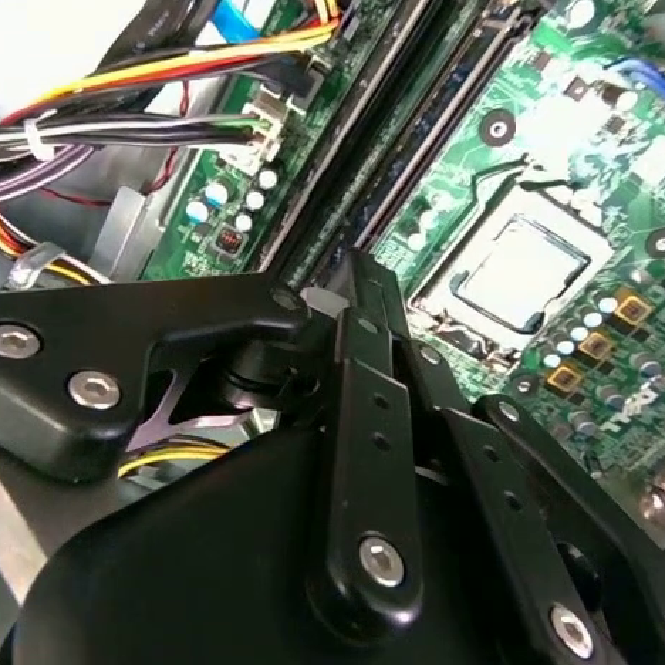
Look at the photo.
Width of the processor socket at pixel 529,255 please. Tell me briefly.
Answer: Around 6.4 cm across.
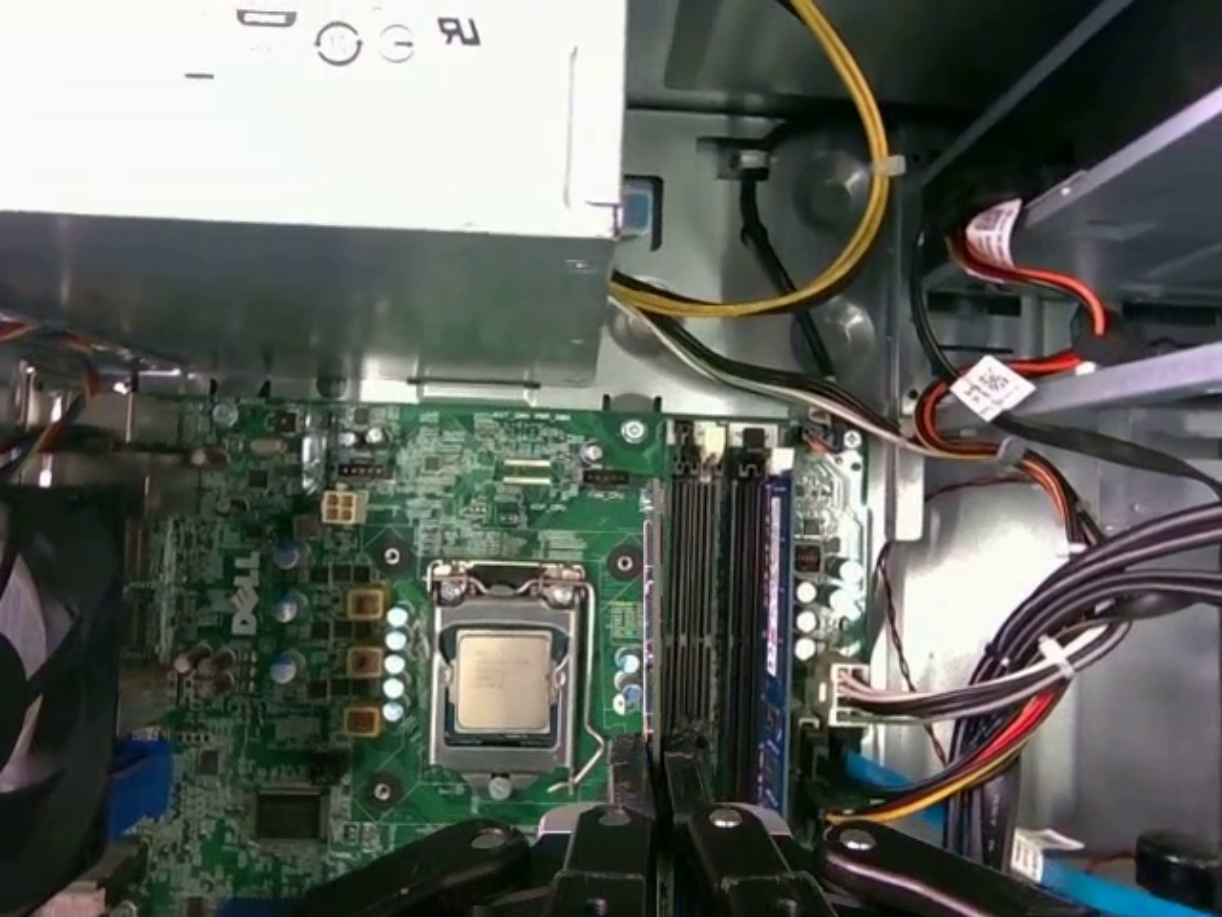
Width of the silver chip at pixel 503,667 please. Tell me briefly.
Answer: Around 3.1 cm across.
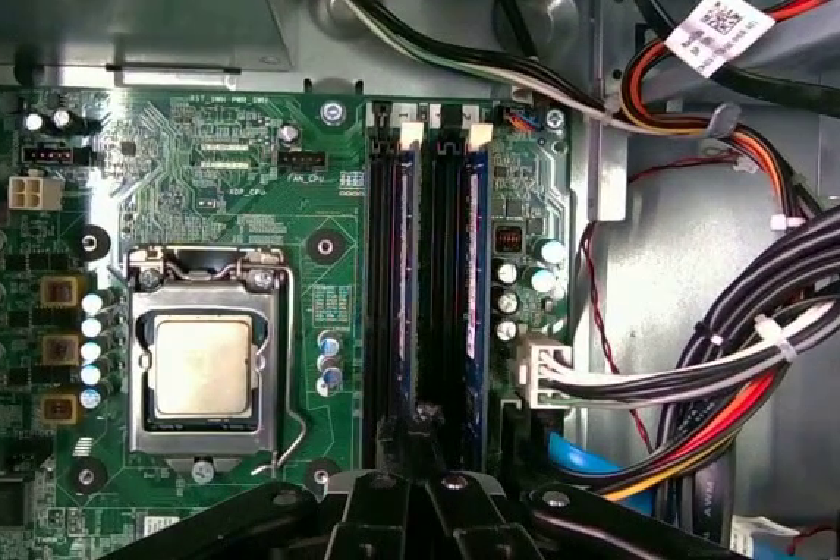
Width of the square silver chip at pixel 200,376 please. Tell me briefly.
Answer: Around 3.0 cm across.
